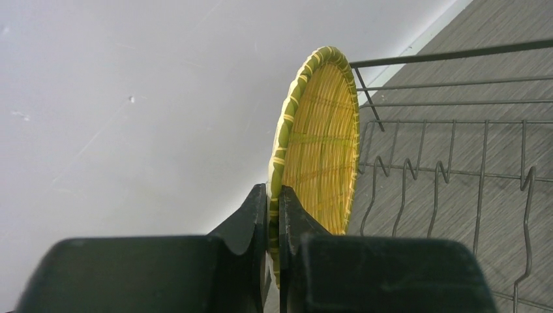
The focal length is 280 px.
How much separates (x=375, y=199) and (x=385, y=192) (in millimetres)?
15

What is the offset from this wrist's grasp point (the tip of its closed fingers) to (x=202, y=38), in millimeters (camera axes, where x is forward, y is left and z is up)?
(133, 71, 138)

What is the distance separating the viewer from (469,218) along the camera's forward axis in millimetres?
288

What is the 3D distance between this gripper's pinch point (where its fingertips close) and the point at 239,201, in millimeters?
314

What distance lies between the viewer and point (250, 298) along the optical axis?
0.217 feet

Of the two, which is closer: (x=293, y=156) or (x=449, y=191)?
(x=293, y=156)

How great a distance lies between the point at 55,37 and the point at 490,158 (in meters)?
0.430

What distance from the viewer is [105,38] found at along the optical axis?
244 millimetres

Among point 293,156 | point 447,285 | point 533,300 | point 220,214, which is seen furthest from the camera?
point 220,214

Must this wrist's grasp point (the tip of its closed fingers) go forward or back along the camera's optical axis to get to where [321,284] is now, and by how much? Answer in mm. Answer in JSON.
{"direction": "back", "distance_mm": 116}

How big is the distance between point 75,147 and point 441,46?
0.469 metres

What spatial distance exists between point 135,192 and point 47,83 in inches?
6.15

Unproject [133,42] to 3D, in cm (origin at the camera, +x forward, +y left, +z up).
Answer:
(25.5, 13.1, 10.5)

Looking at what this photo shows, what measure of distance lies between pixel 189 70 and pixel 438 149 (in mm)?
298

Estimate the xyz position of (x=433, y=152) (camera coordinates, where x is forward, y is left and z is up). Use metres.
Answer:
(0.333, -0.187, 0.005)

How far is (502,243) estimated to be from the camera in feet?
0.874

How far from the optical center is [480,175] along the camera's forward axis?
0.966ft

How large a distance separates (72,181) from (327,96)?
0.945 ft

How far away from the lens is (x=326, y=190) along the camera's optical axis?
9.20 inches

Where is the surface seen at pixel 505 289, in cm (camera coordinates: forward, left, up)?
(25.1, -20.7, -11.9)

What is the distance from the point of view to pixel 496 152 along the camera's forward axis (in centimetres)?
30.0

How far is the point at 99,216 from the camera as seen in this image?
1.143 ft

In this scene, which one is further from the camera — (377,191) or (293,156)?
(377,191)

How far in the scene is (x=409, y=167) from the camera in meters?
0.339

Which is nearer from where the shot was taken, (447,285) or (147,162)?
(447,285)

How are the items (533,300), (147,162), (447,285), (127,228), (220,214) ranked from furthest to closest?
(220,214), (127,228), (147,162), (533,300), (447,285)

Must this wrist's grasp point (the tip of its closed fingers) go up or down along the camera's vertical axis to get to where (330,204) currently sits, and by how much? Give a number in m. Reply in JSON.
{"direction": "down", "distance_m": 0.022}
